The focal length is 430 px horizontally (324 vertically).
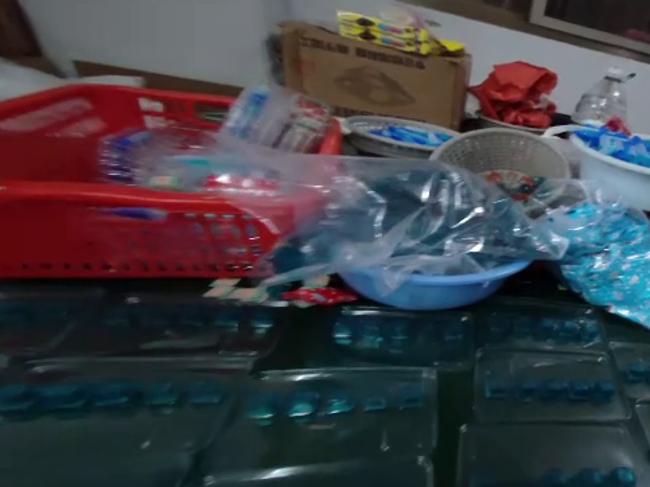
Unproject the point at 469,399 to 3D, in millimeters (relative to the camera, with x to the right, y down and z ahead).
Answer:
(113, 191, 377)

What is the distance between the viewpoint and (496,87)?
46.24 inches

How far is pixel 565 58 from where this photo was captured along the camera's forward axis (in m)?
1.63

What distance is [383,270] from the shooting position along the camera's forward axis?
16.12 inches

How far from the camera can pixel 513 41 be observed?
1.64m

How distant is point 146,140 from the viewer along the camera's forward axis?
79.5 cm

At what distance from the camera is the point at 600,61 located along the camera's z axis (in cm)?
164.6

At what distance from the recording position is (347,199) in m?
0.42

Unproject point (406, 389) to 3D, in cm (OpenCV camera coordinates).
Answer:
(6.3, 17.8, 40.5)

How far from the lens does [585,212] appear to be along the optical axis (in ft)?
1.69

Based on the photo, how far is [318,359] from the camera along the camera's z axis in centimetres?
46.7
